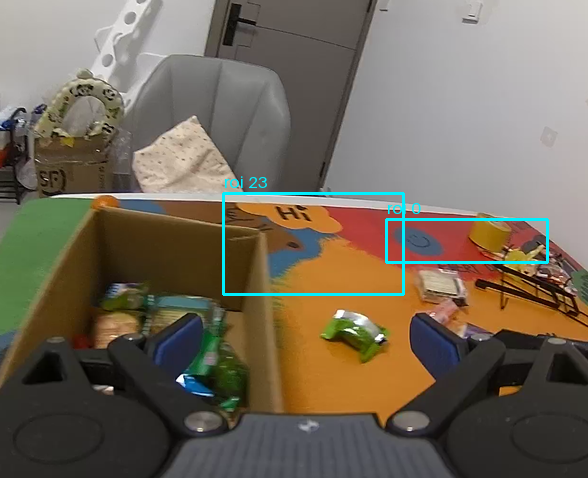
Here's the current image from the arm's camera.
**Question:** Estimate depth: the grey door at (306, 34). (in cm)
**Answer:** 174.9 cm

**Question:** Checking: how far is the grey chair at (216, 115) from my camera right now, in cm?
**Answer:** 103.8 cm

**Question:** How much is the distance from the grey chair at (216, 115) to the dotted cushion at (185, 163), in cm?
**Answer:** 19.1 cm

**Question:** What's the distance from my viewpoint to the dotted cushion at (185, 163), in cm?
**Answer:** 97.1 cm

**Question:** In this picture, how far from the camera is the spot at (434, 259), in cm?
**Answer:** 55.8 cm

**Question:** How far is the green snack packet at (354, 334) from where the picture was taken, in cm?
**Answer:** 34.4 cm

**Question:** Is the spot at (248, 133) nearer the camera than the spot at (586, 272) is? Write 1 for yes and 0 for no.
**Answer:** 0

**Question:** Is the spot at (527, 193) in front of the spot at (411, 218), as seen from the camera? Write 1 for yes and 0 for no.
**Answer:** 0

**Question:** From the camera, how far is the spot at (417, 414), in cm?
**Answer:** 6.1 cm

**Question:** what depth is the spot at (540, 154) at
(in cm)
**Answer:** 88.1 cm

